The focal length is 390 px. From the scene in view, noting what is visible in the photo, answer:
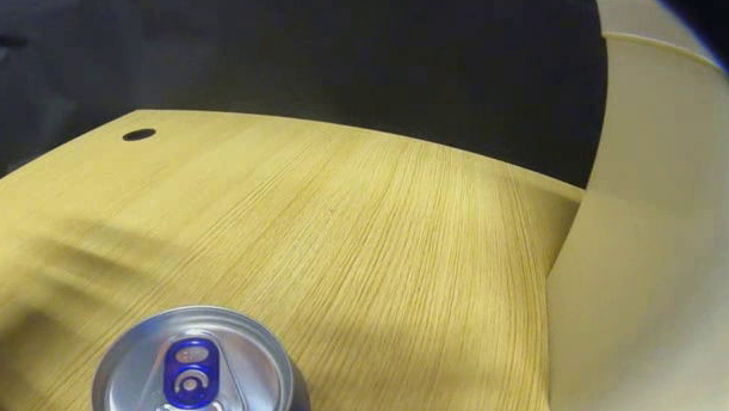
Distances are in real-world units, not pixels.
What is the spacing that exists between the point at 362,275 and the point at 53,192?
1.255ft

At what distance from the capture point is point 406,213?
0.368 metres

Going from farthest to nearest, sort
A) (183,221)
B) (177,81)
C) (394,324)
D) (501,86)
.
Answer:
(177,81) → (501,86) → (183,221) → (394,324)

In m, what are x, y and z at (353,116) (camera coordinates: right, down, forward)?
(-0.007, -0.148, 0.556)

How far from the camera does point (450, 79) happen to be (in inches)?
18.55

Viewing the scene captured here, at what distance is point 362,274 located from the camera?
0.284 m

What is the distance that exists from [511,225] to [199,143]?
1.304 ft

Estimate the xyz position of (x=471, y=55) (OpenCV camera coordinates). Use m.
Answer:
(0.153, -0.217, 0.437)

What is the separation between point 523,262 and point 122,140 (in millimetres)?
557

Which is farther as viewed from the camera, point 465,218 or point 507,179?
point 507,179

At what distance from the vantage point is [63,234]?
0.284 meters

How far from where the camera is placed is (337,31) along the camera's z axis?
46.6 centimetres

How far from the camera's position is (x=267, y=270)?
0.897 feet

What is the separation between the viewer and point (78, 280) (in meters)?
0.234

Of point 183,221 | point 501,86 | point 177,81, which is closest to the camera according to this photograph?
point 183,221

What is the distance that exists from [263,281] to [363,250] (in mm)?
88

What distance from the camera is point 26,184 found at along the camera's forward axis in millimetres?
374

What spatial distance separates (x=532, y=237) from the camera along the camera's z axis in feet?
1.207

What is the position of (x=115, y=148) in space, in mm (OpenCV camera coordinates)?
(-345, -113, 467)

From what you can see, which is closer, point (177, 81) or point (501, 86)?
point (501, 86)

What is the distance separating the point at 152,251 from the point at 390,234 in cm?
20.4

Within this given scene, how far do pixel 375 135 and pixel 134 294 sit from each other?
0.404m

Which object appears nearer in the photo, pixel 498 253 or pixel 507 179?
pixel 498 253
